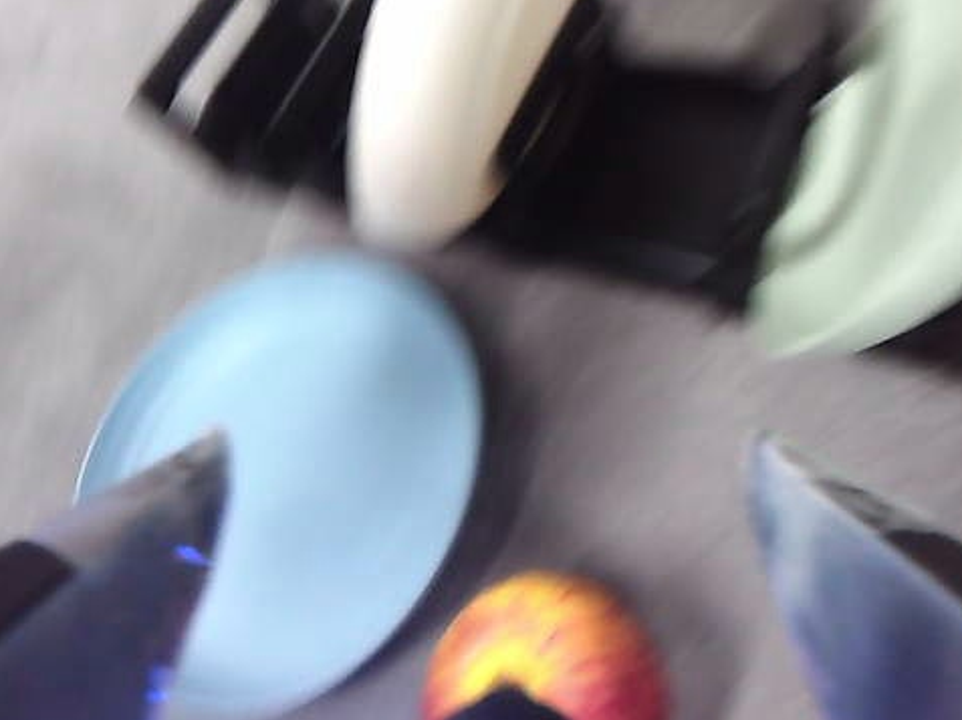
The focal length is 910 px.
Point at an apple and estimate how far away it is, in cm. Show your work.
Position in the image: (547, 670)
Edge pixels: (439, 646), (665, 686)
Size in pixels = sqrt((665 - 439)**2 + (686 - 646)**2) = 230 px
True size ~ 7.0 cm
Depth = focal length * true size / size in pixels = 910 * 7.0 / 230 = 27.7 cm
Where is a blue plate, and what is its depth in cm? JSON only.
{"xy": [305, 454], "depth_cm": 40.5}
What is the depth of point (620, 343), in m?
0.38
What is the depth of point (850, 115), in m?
0.36
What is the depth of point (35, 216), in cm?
58.0
